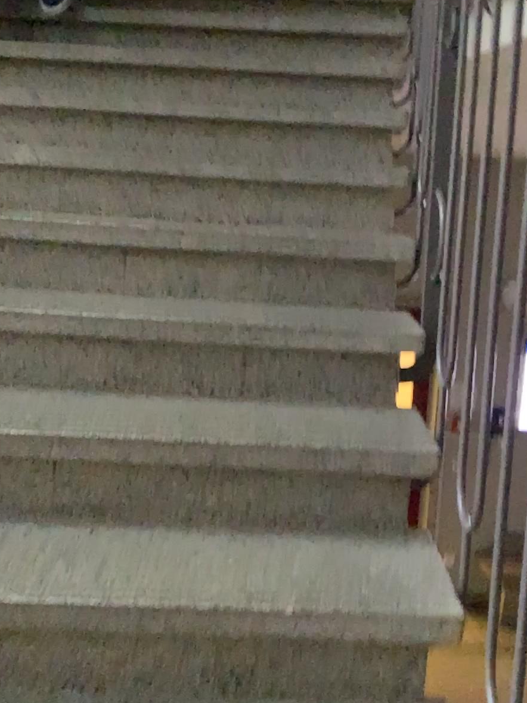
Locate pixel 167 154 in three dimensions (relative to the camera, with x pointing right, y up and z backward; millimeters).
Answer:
(-254, 521, -2559)

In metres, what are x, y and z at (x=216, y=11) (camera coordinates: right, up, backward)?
(-0.16, 1.17, -3.32)

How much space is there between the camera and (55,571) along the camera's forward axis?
143cm

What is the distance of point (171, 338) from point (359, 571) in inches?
24.6

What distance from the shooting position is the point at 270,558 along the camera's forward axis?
1.51 m

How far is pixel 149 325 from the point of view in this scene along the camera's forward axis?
187cm

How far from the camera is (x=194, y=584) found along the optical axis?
1.43 meters

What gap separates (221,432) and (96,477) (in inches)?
9.4

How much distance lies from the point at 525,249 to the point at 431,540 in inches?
25.6

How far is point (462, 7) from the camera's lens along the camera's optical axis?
1.62 m

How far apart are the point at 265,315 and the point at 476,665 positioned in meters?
0.81

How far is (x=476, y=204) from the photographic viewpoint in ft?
4.92

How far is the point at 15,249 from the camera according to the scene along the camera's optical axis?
225cm

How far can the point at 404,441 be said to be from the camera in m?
1.74

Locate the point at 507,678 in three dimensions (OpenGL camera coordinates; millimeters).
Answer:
(294, -394, -1122)

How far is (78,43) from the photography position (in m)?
3.09

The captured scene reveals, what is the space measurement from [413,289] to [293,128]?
100 centimetres
